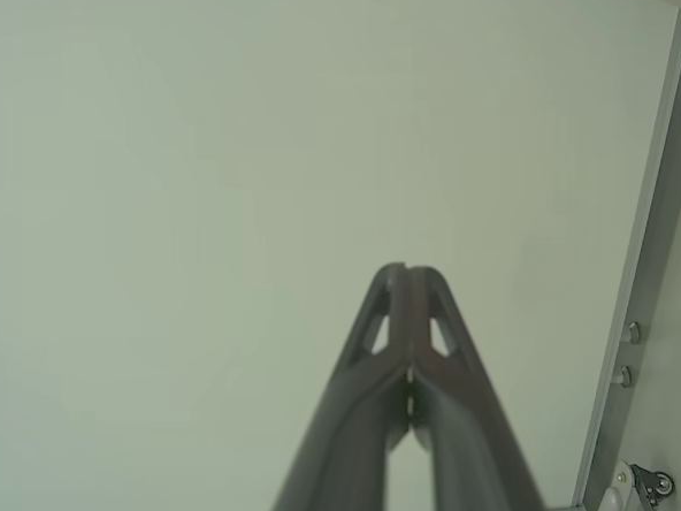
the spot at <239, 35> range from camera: 67.7 cm.
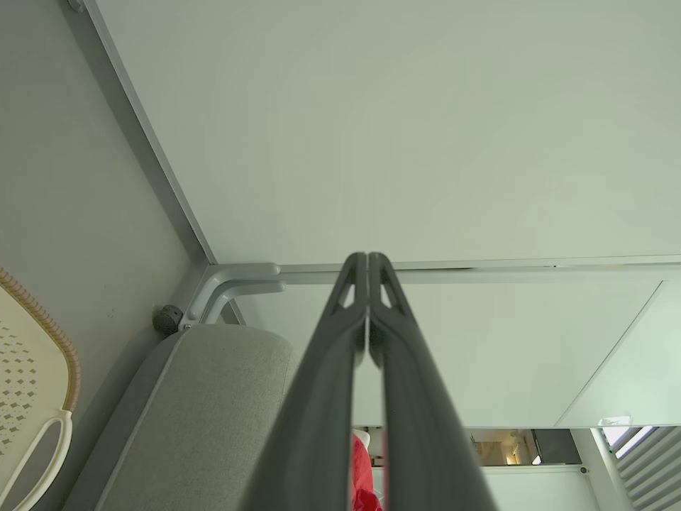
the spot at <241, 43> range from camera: 54.3 cm.
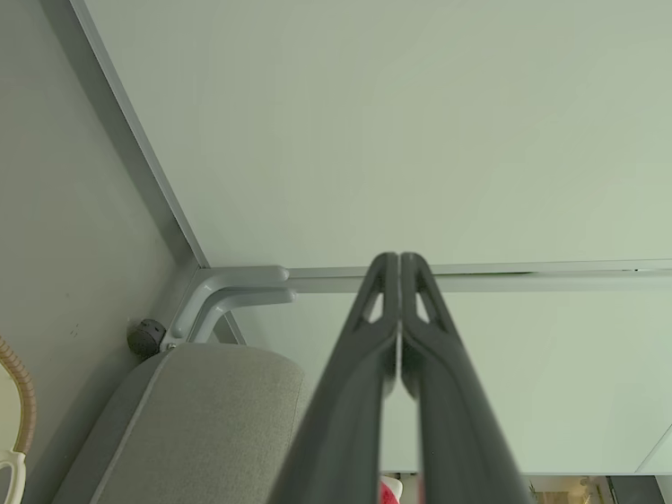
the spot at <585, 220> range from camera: 72.3 cm.
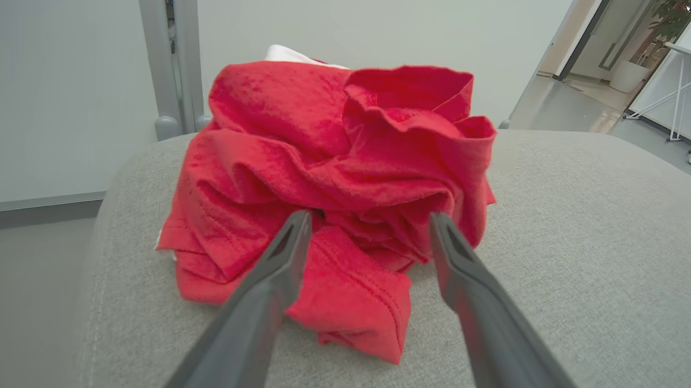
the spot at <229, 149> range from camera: 15.2 cm.
